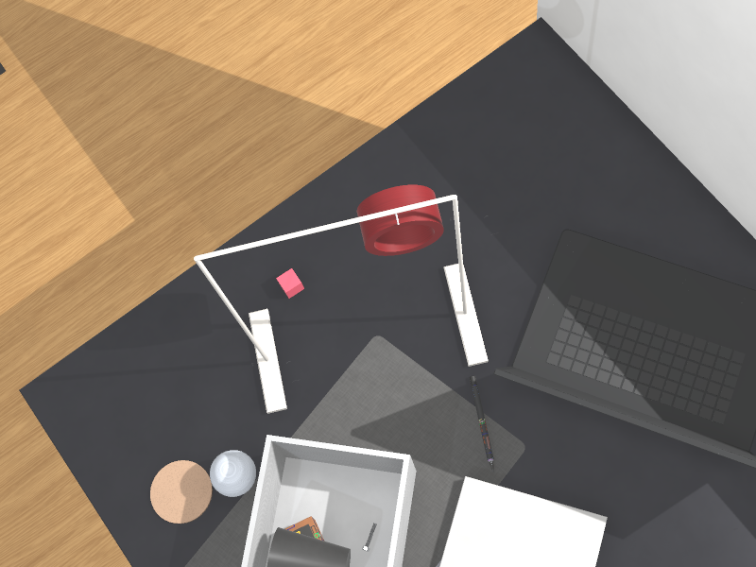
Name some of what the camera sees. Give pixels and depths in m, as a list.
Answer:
- ball (232, 473): 1.632 m
- coaster (180, 491): 1.694 m

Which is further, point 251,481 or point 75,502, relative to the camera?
point 75,502

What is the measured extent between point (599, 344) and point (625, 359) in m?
0.043

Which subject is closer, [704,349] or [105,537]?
[704,349]

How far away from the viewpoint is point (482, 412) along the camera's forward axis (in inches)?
66.27

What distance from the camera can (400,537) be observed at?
155.9 cm

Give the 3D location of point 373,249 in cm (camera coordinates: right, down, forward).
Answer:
(-0.5, -4.3, 142.5)

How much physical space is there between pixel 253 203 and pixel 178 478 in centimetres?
102.9

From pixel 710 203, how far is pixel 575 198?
0.669ft

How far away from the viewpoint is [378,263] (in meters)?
1.787

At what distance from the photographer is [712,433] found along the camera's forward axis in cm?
163.7

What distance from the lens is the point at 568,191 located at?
1.795 meters

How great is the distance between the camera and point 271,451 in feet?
5.239

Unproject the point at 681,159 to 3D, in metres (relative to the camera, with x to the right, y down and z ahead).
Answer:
(0.469, -0.192, 1.784)

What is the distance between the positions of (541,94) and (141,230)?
1.124 meters

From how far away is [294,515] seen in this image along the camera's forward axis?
1.666 metres

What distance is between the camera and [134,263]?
2.597 meters

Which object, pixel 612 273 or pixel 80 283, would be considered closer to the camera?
pixel 612 273
